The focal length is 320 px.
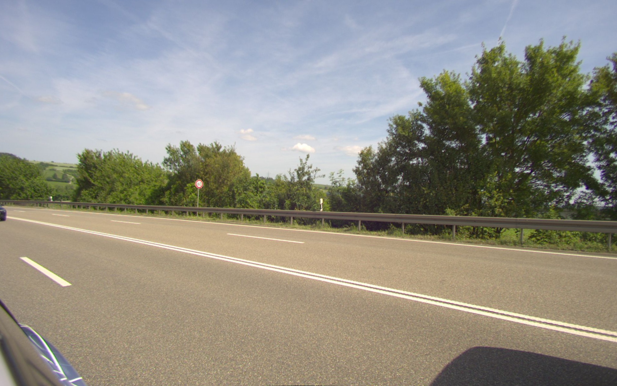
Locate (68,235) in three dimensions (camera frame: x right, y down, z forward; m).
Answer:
(-9.48, 1.73, 12.96)

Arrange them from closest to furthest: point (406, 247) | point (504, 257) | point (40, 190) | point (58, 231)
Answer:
point (504, 257), point (406, 247), point (58, 231), point (40, 190)

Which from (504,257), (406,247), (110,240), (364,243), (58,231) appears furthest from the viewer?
(58,231)

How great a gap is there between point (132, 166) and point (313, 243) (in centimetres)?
3523

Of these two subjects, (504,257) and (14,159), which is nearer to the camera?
(504,257)

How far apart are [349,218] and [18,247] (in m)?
11.5

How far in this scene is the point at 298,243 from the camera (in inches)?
410

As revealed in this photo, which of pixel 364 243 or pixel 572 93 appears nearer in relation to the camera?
pixel 572 93

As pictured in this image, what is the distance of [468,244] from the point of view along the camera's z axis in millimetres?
10296

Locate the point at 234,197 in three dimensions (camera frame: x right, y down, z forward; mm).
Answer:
(-5094, 359, 23546)

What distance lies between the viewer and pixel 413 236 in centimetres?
1196

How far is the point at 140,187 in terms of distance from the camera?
109 ft

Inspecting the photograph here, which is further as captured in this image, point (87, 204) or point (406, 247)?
point (87, 204)

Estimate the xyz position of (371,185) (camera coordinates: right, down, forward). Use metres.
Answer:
(3.48, -0.34, 16.54)

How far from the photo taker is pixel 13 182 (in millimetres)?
53915

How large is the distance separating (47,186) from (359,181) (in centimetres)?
6240

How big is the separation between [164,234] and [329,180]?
824cm

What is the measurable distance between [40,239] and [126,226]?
5.61 m

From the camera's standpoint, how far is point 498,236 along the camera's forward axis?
11975 millimetres

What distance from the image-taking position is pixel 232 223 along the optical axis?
1877cm

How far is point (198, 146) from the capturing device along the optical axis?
2995 cm

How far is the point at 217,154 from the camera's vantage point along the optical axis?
29.5 meters

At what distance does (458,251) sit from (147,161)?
3940 centimetres
